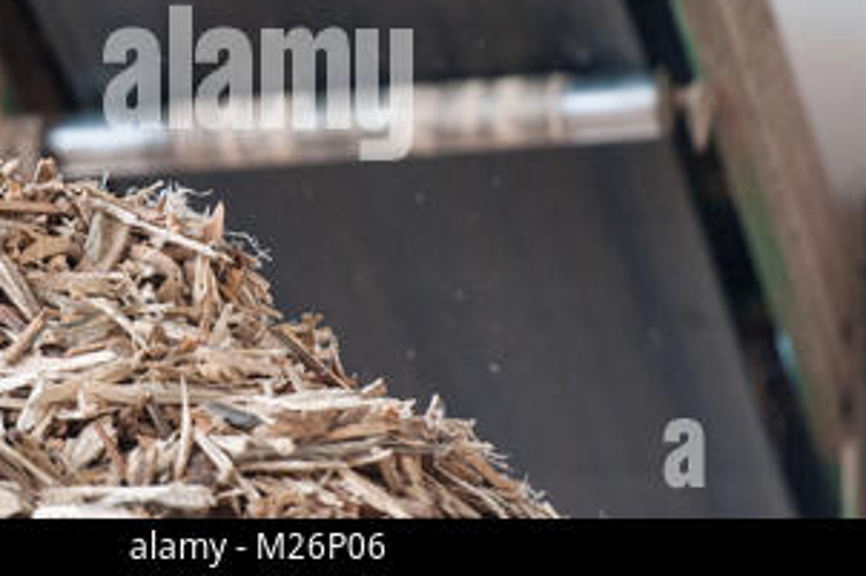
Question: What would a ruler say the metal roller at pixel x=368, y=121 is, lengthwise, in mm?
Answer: 620 mm

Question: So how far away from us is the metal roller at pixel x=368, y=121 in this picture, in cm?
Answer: 298.1 cm

